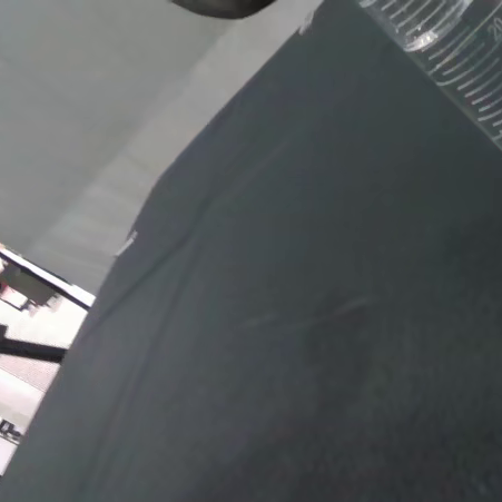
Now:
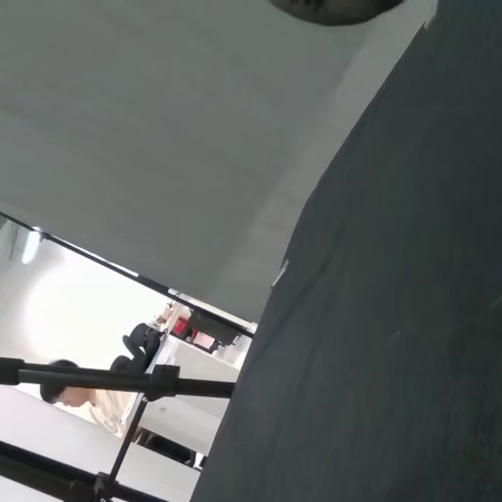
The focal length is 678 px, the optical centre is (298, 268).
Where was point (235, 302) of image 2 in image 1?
[61, 263]
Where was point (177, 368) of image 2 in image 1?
[5, 328]
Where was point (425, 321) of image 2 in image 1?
[282, 313]
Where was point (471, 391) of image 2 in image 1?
[320, 378]
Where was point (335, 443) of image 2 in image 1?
[183, 414]
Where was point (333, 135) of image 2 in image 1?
[189, 109]
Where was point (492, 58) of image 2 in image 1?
[362, 85]
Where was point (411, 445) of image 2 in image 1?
[261, 420]
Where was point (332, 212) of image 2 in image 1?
[190, 192]
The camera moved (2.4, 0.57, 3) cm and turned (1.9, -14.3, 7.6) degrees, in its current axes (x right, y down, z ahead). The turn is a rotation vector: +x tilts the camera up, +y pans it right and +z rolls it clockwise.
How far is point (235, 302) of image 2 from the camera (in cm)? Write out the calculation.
In image 1: (61, 263)
Lens distortion: small
Without the rotation = (61, 263) rotated by (-1.9, 14.3, -7.6) degrees = (241, 304)
Shift in x = 241 - 235 = 6 px, too small to triangulate
Depth ≈ 213.5 cm
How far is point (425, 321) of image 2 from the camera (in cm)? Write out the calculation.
In image 1: (282, 313)
Lens distortion: small
Without the rotation = (282, 313) rotated by (-1.9, 14.3, -7.6) degrees = (462, 328)
Shift in x = 462 - 425 = 37 px
Pixels from centre = 462 - 298 = 164 px
Depth = (focal length × move right - pixels from centre × move ahead) / shift = (678 × 2.4 - 164 × 3) / 37 = (1627.2 - 492) / 37 = 1135.2 / 37 = 30.7 cm
